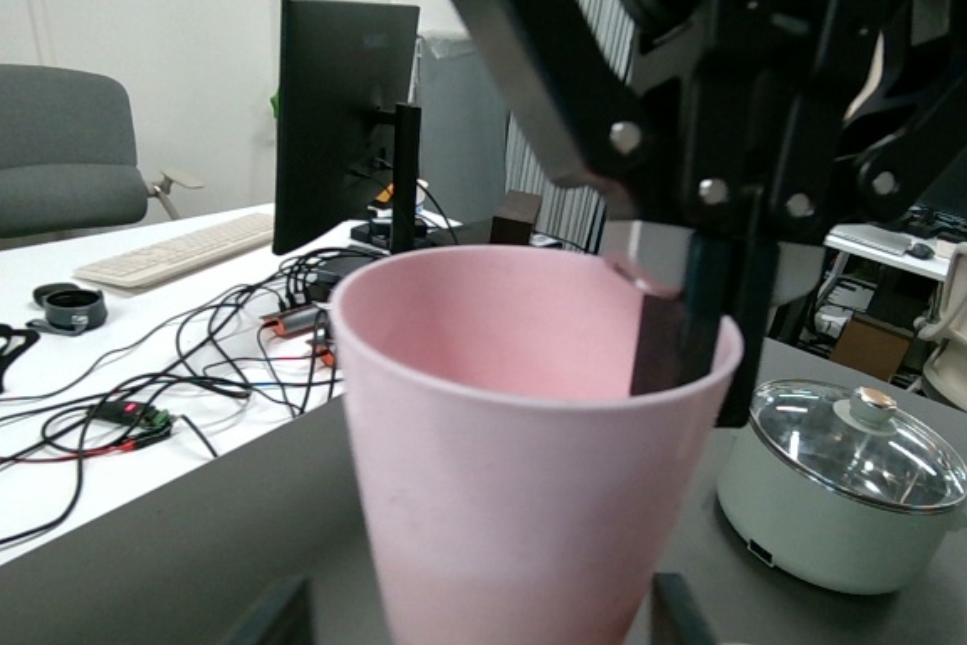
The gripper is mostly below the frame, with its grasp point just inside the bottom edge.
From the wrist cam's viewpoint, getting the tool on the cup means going up.
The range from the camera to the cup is 11.4 cm.
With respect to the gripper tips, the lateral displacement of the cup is 1.0 cm right.
